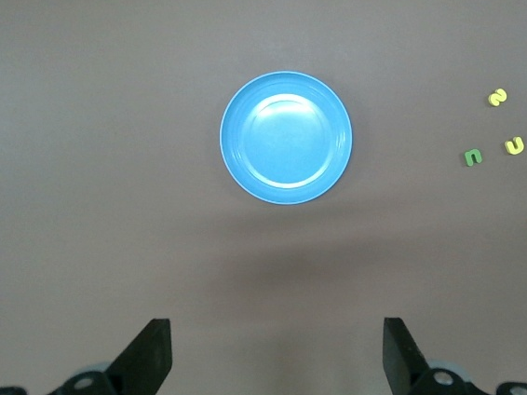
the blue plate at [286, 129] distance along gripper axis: 40.0 cm
